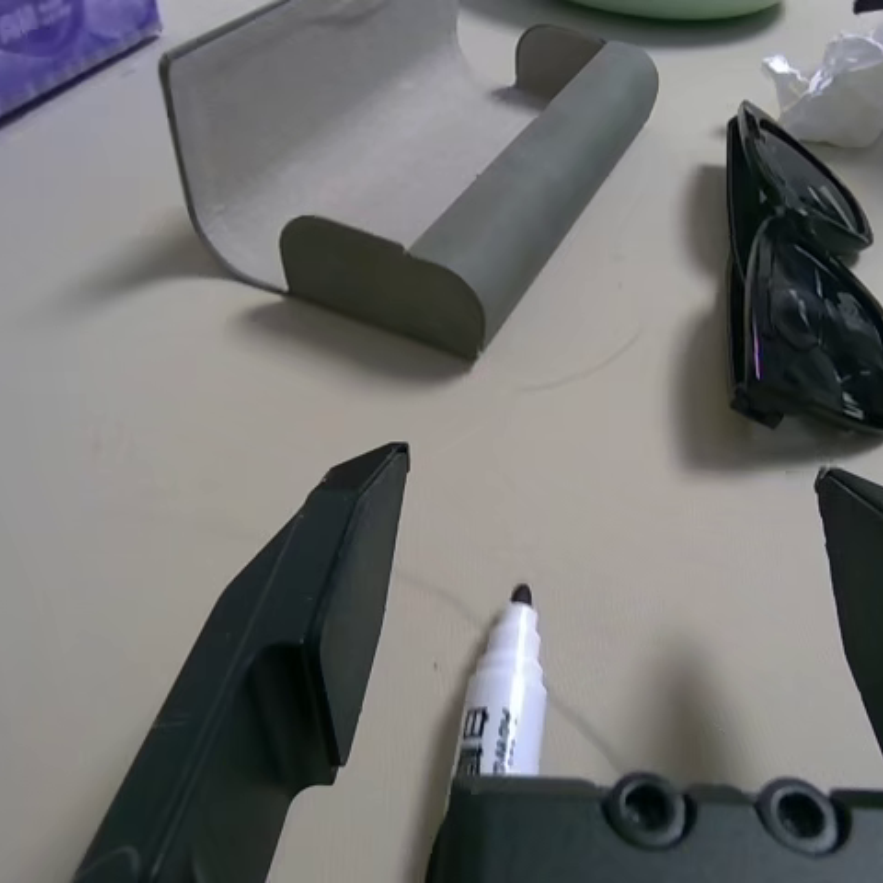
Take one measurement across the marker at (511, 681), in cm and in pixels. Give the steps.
Real size ≈ 1.4 cm
Edge pixels: (470, 676), (545, 686)
Size in the image = √((545 - 470)² + (686 - 676)²) = 76 px
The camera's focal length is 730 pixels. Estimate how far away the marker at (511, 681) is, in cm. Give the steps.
Depth = focal length · real size / size in the image = 730 · 1.4 / 76 = 13.4 cm
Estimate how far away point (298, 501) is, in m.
0.160
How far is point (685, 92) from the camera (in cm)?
31.4
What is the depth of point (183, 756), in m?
0.065
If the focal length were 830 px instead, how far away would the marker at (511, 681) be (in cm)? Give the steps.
Depth = focal length · real size / size in the image = 830 · 1.4 / 76 = 15.3 cm
